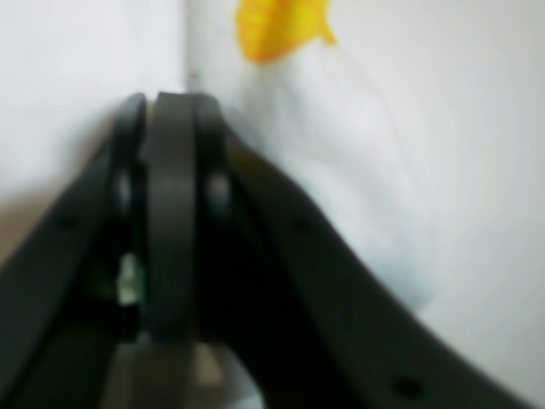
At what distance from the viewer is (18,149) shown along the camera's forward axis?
0.109 metres

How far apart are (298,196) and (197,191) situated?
1.6 centimetres

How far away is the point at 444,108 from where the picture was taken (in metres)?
0.131

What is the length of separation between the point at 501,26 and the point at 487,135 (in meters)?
0.024

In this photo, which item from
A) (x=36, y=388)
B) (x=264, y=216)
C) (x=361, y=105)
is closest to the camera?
(x=36, y=388)

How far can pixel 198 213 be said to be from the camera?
9.3 cm

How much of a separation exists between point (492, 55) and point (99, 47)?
84 mm

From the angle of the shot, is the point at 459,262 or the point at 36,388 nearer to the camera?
the point at 36,388

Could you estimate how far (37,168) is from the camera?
0.109 meters

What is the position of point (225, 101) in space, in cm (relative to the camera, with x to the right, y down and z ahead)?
(-1.0, -2.1, 11.6)

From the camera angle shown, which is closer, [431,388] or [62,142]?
[431,388]

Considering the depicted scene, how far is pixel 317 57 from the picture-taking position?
116 mm

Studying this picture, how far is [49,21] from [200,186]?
1.94 inches

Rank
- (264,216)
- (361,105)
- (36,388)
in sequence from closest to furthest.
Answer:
(36,388)
(264,216)
(361,105)

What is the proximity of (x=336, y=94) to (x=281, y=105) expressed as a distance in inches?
0.43

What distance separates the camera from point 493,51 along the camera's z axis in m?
0.132

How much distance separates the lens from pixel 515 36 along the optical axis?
133mm

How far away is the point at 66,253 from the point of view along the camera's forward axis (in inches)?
2.93

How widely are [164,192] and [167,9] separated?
46 millimetres

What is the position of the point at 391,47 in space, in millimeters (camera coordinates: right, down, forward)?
(25, -34, 127)

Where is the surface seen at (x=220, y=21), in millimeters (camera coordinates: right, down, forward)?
(-11, -37, 115)

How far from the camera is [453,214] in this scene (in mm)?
132

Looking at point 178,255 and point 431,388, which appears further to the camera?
point 178,255
